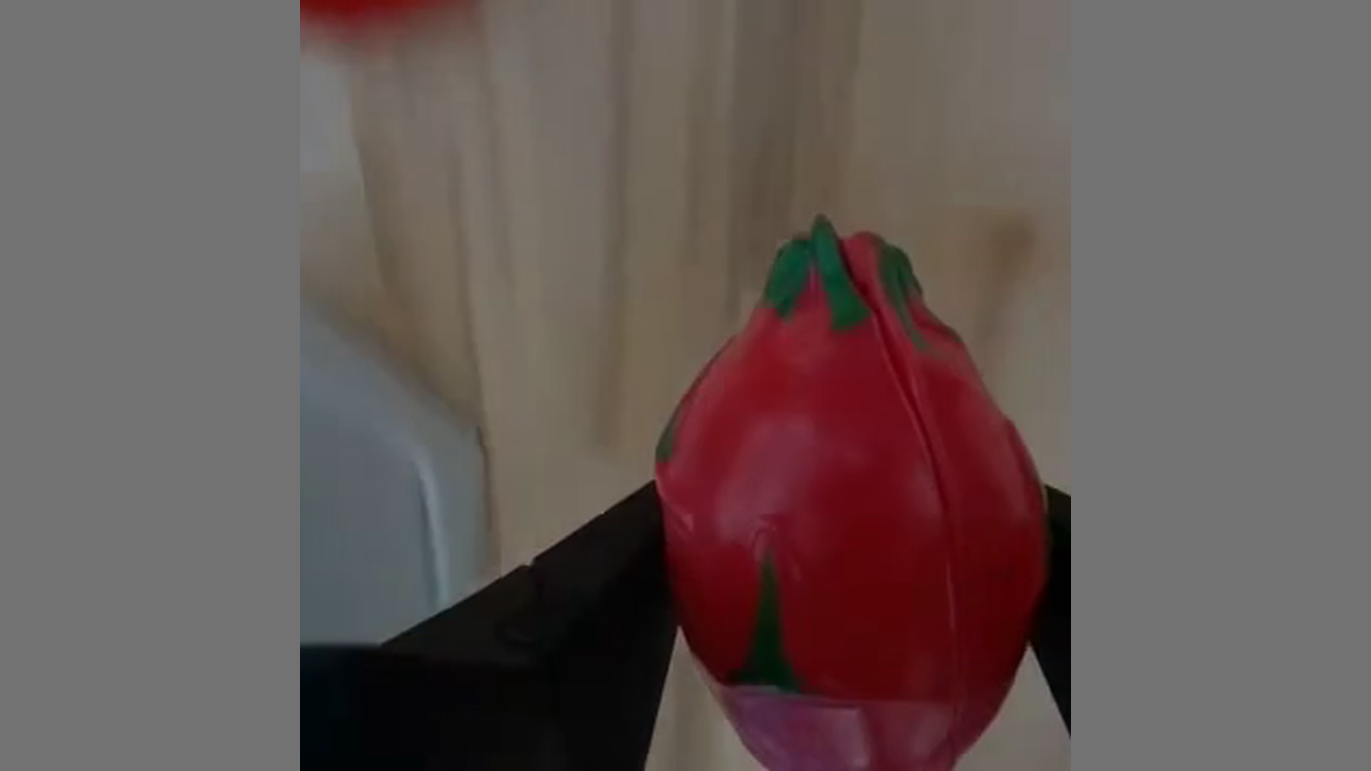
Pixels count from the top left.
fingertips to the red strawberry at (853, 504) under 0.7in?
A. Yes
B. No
B

